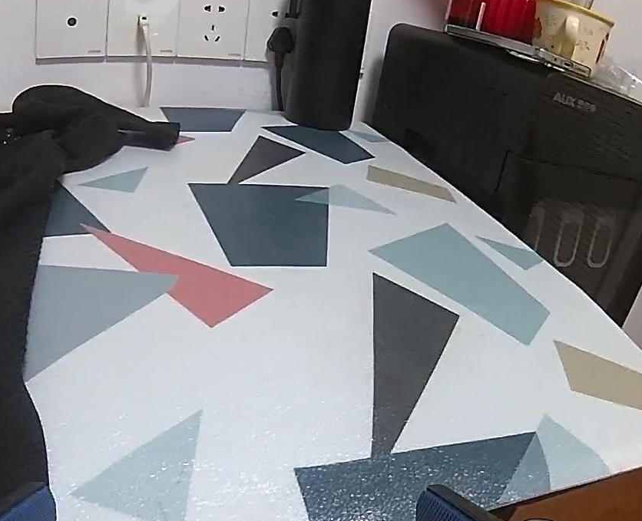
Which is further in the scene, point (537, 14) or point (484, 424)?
point (537, 14)

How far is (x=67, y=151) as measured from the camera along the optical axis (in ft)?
1.37

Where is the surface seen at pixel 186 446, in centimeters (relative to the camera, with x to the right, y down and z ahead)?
(-4.9, 6.8, 19.6)

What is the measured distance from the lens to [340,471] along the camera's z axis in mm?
200

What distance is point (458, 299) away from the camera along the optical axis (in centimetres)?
34.3

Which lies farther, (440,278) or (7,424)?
(440,278)

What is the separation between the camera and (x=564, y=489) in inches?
8.45

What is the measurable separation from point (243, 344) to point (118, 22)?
0.50 meters

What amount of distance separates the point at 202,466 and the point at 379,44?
0.66 meters

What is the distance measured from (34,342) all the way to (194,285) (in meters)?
0.09

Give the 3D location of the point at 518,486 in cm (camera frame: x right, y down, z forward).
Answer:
(8.3, 8.7, 21.0)

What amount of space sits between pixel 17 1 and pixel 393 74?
452 millimetres

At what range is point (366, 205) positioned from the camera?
456 mm

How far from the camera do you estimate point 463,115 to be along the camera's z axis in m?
0.57

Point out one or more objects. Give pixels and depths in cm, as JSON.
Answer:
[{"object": "tall black insulated bottle", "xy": [329, 30], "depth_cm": 60.9}, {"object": "black appliance", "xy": [540, 168], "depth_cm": 51.8}, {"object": "white wall sockets", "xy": [156, 24], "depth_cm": 61.3}]

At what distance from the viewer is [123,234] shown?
0.34m

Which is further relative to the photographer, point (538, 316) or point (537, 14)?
point (537, 14)

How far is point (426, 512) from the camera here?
0.11 m
